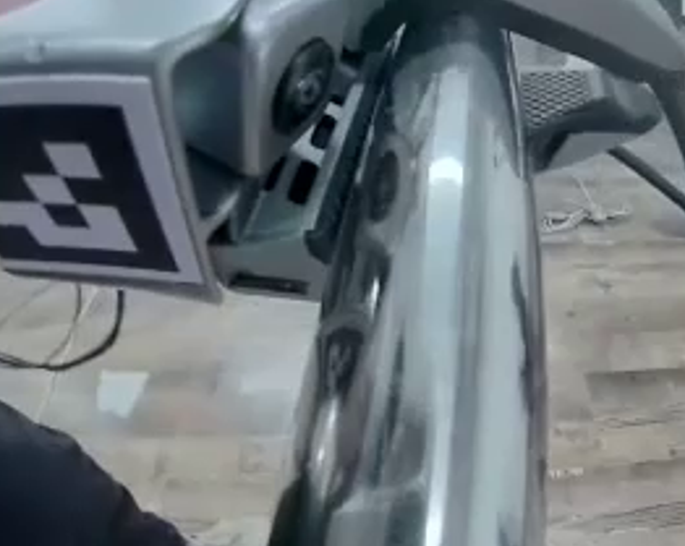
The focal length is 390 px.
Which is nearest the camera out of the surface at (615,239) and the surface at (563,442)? the surface at (563,442)
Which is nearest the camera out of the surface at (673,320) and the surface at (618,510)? the surface at (618,510)
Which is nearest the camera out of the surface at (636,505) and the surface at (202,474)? the surface at (636,505)
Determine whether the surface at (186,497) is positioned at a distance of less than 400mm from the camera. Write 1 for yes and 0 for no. 0
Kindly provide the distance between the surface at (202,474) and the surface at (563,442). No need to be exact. 716mm
